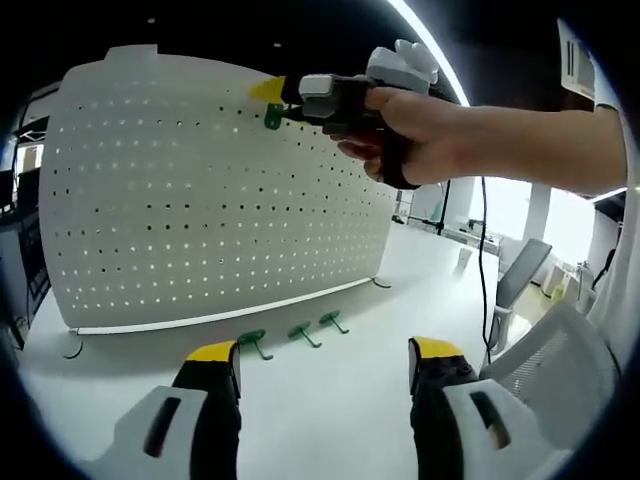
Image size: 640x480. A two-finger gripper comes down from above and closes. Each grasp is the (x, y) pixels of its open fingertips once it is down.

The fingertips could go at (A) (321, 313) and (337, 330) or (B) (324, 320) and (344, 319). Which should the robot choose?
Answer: A

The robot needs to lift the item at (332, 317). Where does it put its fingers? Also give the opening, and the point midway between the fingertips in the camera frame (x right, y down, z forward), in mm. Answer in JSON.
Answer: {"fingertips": [[330, 309], [332, 330]], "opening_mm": 63, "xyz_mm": [15, 132, 358]}

